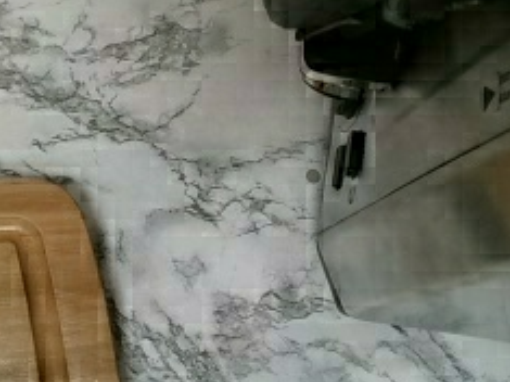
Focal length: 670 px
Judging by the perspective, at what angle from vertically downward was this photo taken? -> 17°
